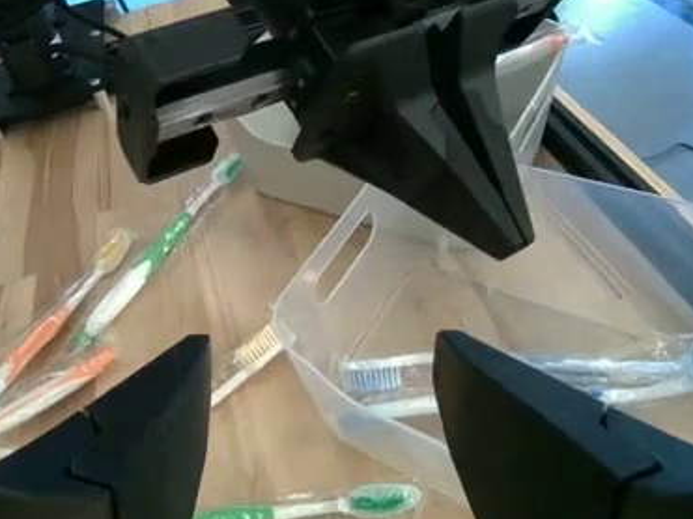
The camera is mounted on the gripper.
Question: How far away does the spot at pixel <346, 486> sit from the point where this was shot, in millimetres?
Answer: 281 millimetres

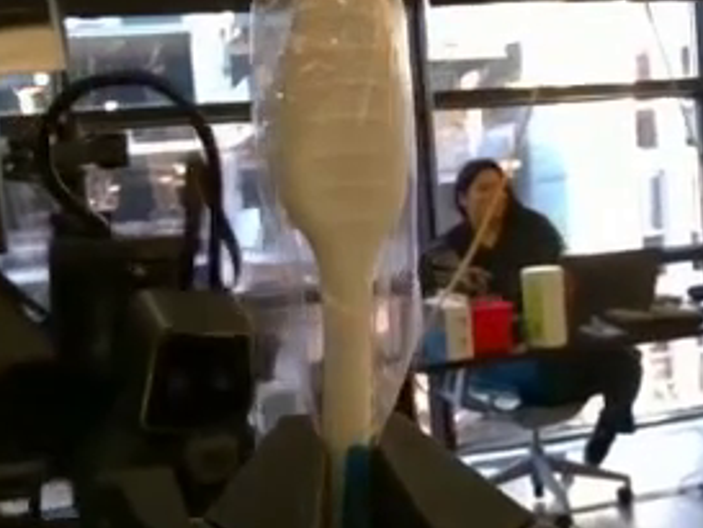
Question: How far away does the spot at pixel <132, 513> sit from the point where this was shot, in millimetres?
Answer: 260 millimetres

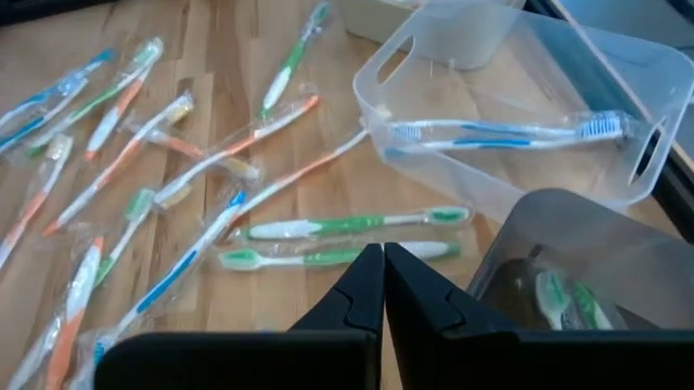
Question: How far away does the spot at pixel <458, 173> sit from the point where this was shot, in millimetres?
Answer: 255 millimetres

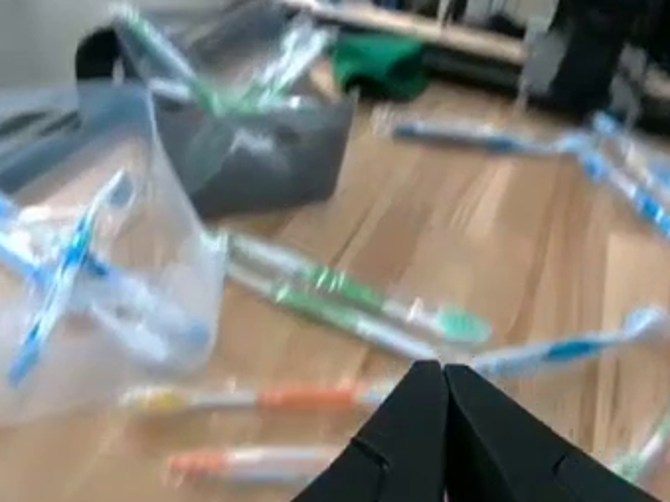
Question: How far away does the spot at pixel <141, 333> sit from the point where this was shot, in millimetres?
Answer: 312 millimetres

